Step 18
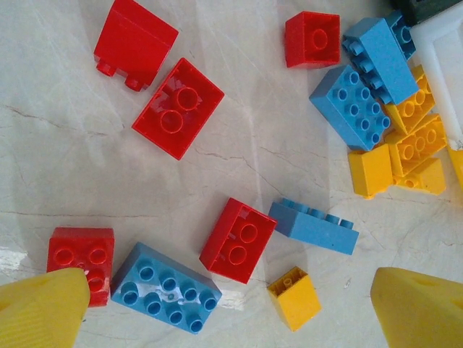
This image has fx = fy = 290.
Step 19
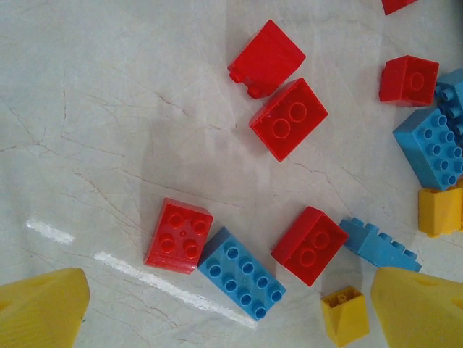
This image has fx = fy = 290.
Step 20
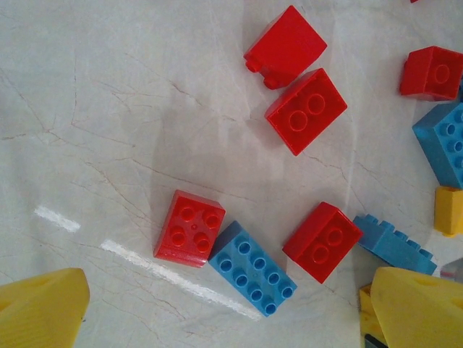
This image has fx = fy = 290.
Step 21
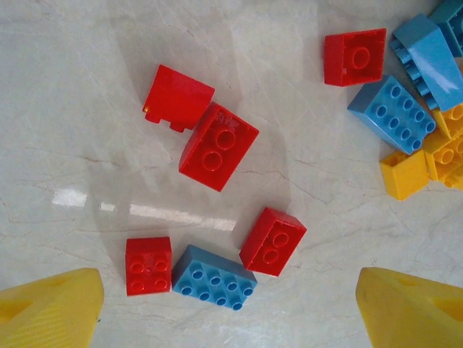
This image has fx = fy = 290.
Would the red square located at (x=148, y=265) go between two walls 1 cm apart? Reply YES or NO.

NO

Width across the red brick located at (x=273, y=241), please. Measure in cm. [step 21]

3.7

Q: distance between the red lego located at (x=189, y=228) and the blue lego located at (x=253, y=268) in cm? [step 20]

5.3

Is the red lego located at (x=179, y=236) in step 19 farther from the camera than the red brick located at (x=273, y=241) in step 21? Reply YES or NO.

NO

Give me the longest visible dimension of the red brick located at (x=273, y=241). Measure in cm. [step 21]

5.1

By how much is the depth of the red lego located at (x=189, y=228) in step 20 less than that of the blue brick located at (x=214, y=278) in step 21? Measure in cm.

4.0

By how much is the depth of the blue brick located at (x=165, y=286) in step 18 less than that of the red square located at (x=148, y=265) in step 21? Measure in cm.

2.9

